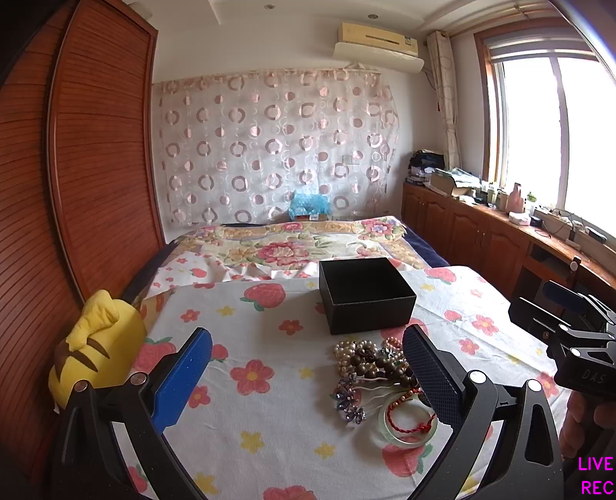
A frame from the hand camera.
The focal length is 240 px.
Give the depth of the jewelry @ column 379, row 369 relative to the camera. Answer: 0.26 metres
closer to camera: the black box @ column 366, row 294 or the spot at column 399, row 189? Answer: The black box @ column 366, row 294
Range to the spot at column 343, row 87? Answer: 1.71 metres
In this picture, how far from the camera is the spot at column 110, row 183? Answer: 0.70 metres
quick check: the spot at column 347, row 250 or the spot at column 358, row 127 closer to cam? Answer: The spot at column 347, row 250
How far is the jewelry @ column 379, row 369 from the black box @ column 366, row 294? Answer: 0.16 metres
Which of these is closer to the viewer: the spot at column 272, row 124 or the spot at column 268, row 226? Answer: The spot at column 268, row 226
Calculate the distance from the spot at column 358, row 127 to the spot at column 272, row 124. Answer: 0.79 metres
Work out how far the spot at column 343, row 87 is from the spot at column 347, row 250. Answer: 1.61 metres
